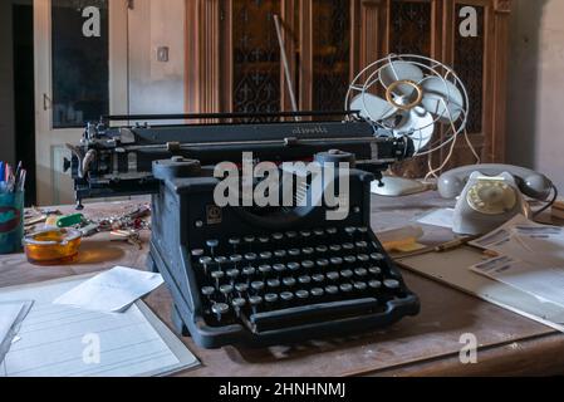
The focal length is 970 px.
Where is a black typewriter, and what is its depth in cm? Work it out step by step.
Location: (253, 239)
Endpoints: (72, 148), (416, 297)
Apparent size = sqrt((416 - 72)^2 + (297 - 148)^2) = 375 px
Physical size: about 54.2 cm
Depth = focal length * physical size / apparent size = 970 * 54.2 / 375 = 140.2 cm
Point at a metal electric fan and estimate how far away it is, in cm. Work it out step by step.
Location: (411, 107)
Endpoints: (393, 54), (428, 187)
Apparent size = sqrt((428 - 393)^2 + (187 - 54)^2) = 138 px
Physical size: about 34.5 cm
Depth = focal length * physical size / apparent size = 970 * 34.5 / 138 = 242.5 cm
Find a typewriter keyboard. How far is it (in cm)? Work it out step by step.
Location: (294, 278)
Endpoints: (199, 283), (395, 273)
Apparent size = sqrt((395 - 199)^2 + (283 - 273)^2) = 196 px
Physical size: about 27.4 cm
Depth = focal length * physical size / apparent size = 970 * 27.4 / 196 = 135.6 cm
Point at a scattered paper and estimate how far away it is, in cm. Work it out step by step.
Location: (112, 290)
Endpoints: (54, 303), (162, 279)
Apparent size = sqrt((162 - 54)^2 + (303 - 279)^2) = 111 px
Physical size: about 16.7 cm
Depth = focal length * physical size / apparent size = 970 * 16.7 / 111 = 145.9 cm
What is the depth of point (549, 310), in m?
1.38
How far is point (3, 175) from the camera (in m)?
1.70
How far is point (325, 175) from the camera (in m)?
1.45
